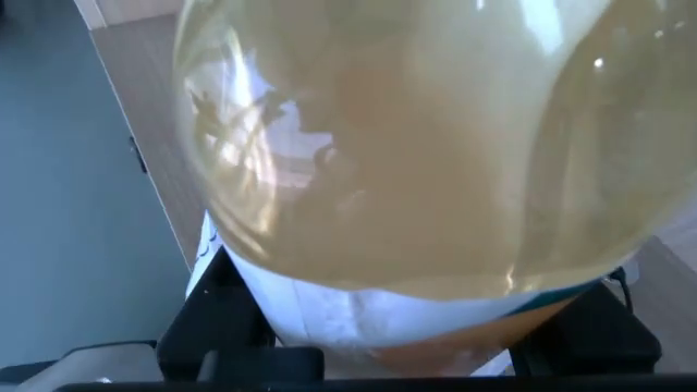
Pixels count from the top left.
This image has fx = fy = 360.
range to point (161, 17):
52 cm
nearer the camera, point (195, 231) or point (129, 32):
point (195, 231)
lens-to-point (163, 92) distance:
44 cm
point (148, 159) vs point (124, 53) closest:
point (148, 159)
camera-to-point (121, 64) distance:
46 cm
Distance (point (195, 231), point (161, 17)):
36 cm
